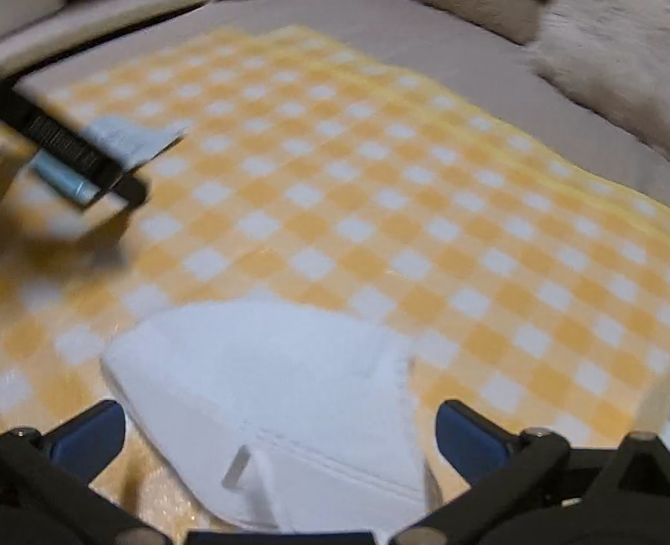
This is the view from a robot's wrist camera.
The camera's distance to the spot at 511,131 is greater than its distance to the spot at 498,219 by 9.1 cm.
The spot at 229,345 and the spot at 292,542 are 15.8 cm apart.
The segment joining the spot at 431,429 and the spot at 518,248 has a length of 14.5 cm.
